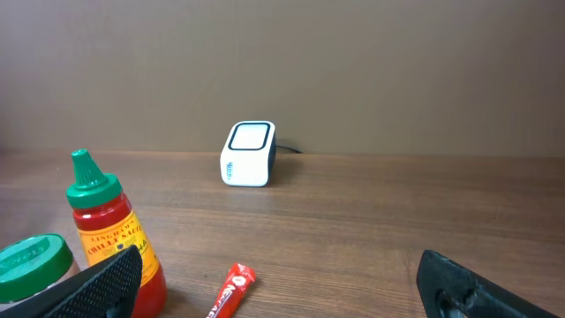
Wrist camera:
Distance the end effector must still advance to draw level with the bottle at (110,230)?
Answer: Around 122 mm.
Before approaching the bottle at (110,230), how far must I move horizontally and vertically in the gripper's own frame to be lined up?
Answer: 145 mm left and 85 mm down.
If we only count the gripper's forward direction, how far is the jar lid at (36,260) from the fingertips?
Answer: Around 126 mm.
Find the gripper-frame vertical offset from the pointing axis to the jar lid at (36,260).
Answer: 124 mm down.
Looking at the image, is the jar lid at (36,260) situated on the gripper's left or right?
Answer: Left.
